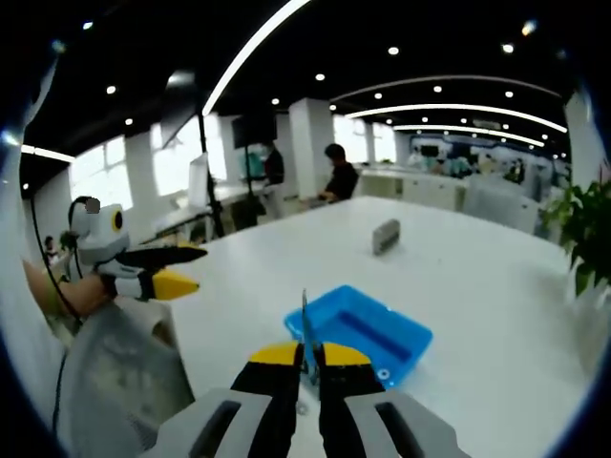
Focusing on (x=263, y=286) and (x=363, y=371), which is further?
(x=263, y=286)

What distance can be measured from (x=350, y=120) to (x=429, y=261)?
18.674 feet

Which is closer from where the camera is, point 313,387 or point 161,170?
point 313,387

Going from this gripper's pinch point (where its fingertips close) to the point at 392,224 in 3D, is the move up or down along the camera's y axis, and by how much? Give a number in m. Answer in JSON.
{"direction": "up", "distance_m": 0.116}

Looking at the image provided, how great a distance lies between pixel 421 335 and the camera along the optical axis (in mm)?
210

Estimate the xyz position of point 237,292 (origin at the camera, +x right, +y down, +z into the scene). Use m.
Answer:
(-0.158, 0.107, 0.420)

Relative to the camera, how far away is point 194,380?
0.21 metres

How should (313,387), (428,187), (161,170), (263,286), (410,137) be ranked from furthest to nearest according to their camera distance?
1. (410,137)
2. (161,170)
3. (428,187)
4. (263,286)
5. (313,387)

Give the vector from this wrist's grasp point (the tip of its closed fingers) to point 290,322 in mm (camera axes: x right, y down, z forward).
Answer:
(-28, 46, 136)

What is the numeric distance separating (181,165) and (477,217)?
4508mm

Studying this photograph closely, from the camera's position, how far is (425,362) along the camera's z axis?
21.2 cm

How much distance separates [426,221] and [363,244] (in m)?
0.36

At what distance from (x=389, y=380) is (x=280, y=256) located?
432 mm

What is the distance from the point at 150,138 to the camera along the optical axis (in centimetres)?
262.5

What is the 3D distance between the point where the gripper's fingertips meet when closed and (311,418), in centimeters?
14.5

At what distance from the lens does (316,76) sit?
244.9 centimetres

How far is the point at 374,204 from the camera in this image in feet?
3.39

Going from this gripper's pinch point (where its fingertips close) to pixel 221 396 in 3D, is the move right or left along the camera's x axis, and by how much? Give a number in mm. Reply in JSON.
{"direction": "left", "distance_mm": 33}

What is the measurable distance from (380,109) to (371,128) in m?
1.38

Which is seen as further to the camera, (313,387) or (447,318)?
(447,318)

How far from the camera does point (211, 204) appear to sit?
88.8 cm

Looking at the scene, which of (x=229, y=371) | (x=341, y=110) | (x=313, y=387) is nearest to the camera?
(x=313, y=387)

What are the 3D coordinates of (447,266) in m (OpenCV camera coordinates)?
(0.347, 0.056, 0.419)

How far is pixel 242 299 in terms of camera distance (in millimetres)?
396

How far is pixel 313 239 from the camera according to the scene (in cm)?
65.9

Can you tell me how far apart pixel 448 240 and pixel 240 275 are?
637 millimetres

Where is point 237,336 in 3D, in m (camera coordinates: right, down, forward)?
(-0.119, 0.155, 0.300)
